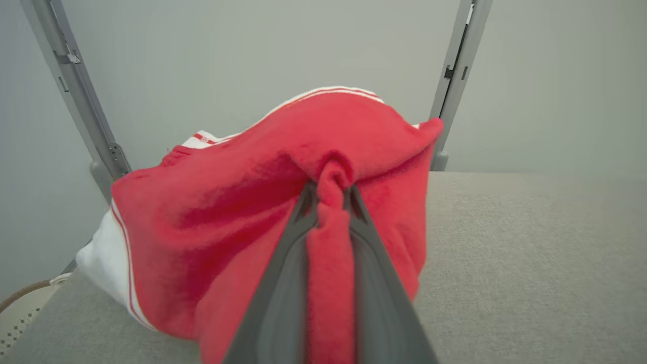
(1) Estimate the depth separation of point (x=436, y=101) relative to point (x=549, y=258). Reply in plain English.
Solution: The distance from the camera to point (x=436, y=101) minus the distance to point (x=549, y=258) comes out to 430 mm.
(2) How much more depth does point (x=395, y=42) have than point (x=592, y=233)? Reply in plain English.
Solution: Point (x=395, y=42) is more remote from the camera than point (x=592, y=233) by 309 mm.
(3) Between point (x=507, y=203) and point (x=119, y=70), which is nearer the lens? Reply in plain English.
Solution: Comparing how far point (x=119, y=70) and point (x=507, y=203) are from the camera, the nearer is point (x=507, y=203).
